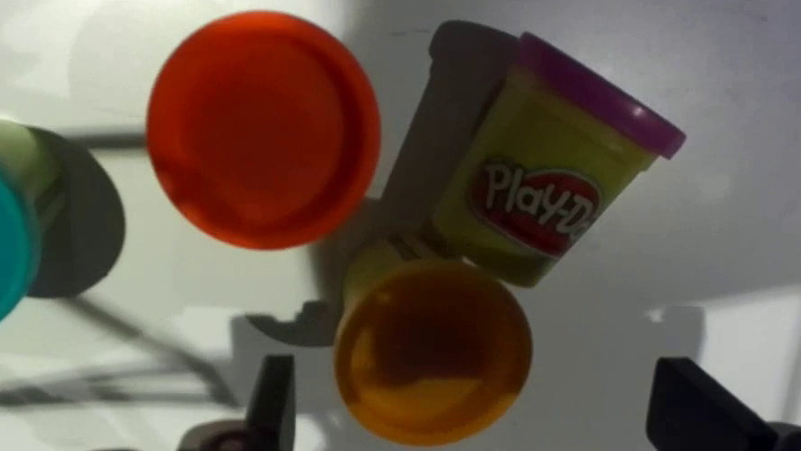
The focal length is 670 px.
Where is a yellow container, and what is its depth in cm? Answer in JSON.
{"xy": [433, 341], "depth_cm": 17.2}
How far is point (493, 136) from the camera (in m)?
0.174
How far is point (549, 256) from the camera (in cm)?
17.8
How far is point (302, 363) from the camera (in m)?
0.227
